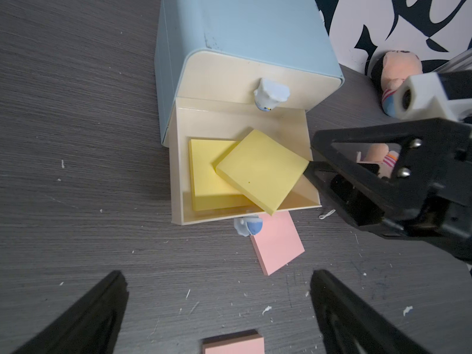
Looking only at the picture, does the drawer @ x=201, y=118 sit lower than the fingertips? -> No
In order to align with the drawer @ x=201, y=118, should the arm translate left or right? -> Left
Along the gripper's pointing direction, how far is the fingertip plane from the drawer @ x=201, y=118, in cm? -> 17.5 cm
